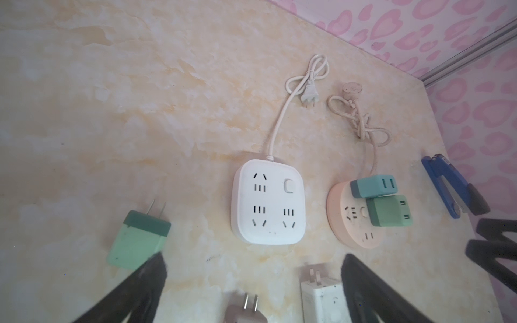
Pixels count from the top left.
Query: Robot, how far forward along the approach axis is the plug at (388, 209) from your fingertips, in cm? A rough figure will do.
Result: 14 cm.
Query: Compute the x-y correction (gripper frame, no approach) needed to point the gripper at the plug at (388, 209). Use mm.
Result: 204 mm right, 89 mm down.
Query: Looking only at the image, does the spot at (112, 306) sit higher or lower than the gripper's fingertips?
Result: Lower.
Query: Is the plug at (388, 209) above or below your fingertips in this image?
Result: Above.
